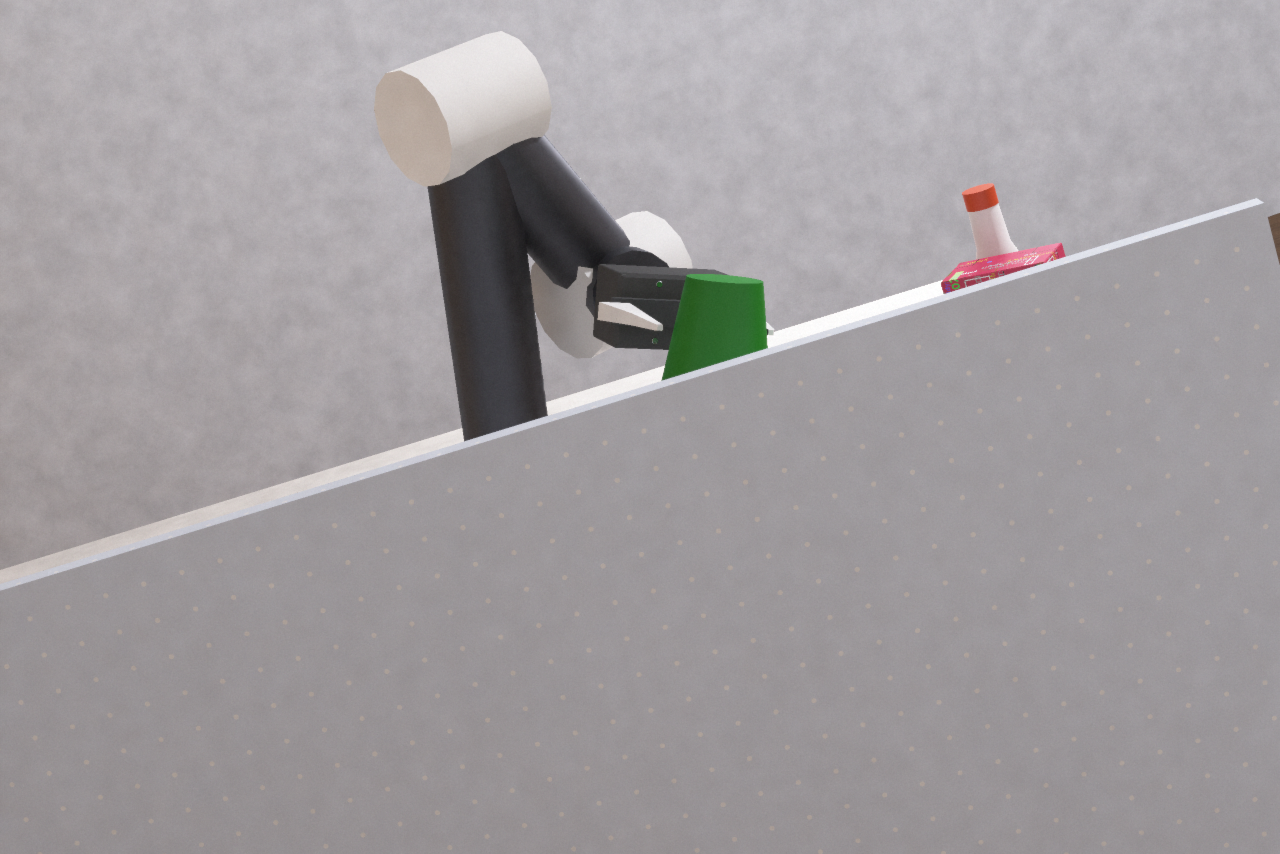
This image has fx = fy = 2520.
How far does the cup at 716,322 lie from the point of view of this shot?
1.81 m
How far does point 498,332 lie from the point of view of this shot?
2.04 m
How far does point 135,676 lie from the point of view of this shot?
1.79 m
How far does point 426,147 lie from the point of view of this shot?
1.95 m
How far does point 648,343 lie from the point of view of this shot?
1.94 m
How far does point 638,340 lie from the point of view of this shot?
1.94 m
How far is point 638,340 from the cup at 716,322?
0.14 m
Compute the depth of point 516,218 in camera coordinates.
2.01 m
